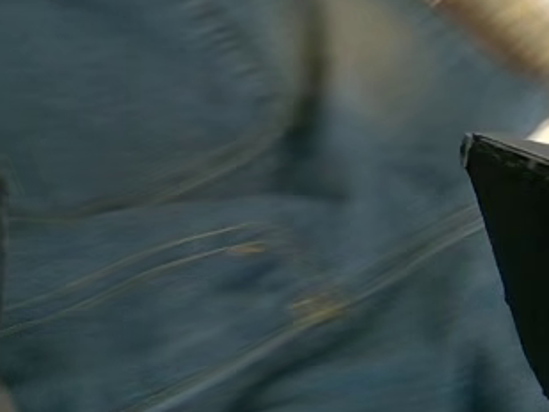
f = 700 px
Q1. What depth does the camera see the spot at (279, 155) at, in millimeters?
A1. 270 mm

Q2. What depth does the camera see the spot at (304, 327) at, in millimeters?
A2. 218 mm

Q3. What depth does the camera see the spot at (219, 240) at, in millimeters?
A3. 226 mm

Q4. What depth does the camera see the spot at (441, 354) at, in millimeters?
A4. 244 mm

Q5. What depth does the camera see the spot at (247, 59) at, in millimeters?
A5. 305 mm

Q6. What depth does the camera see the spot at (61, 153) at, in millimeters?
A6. 219 mm

